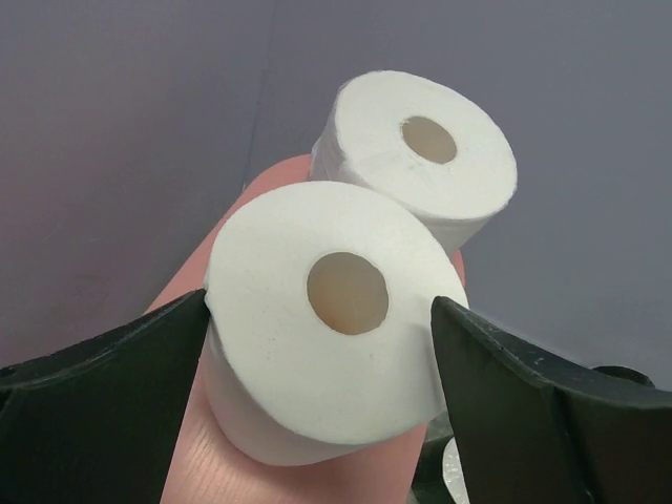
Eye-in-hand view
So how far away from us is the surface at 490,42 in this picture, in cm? 40.0 cm
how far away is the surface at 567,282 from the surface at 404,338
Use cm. 57.1 cm
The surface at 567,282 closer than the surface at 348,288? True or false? false
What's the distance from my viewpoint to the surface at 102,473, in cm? 8.4 cm
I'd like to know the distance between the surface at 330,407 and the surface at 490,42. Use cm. 40.1 cm
